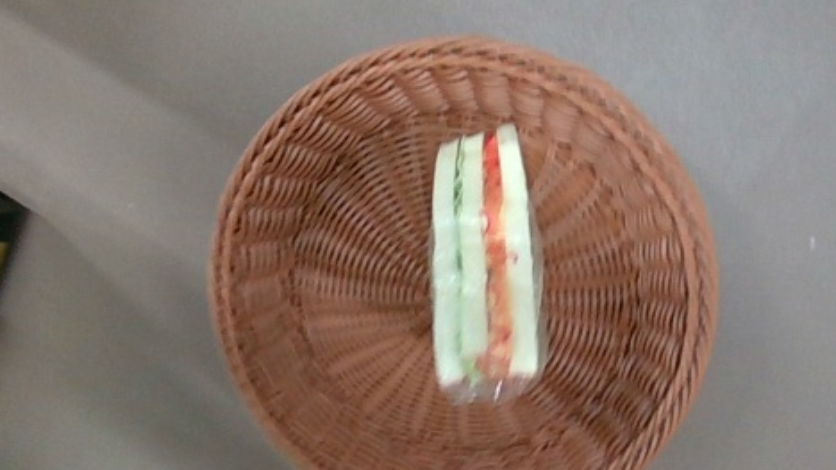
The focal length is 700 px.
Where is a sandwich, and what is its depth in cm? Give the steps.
Location: (484, 265)
Opposite edges: (432, 264), (541, 261)
Size in pixels = sqrt((541 - 432)^2 + (264 - 261)^2) = 109 px
True size: about 5.5 cm
Distance = focal length * true size / size in pixels = 700 * 5.5 / 109 = 35.3 cm
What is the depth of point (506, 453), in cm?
46.0
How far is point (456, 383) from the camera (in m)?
0.324
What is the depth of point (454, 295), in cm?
34.0
